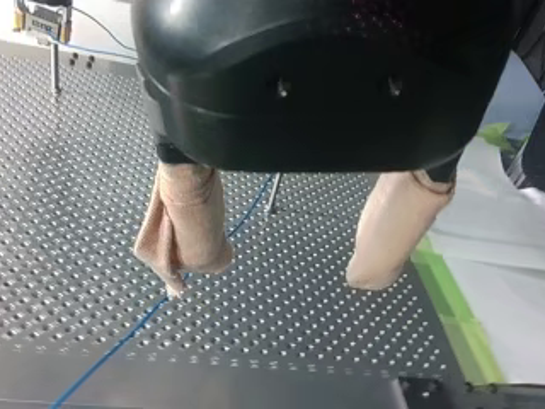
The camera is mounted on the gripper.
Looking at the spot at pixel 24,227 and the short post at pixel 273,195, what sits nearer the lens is the spot at pixel 24,227.
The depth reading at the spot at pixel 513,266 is 30.3 inches.
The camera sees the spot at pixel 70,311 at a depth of 20.5 inches.
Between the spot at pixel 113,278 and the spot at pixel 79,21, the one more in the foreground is the spot at pixel 113,278.
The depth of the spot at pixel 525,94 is 50.8 inches.
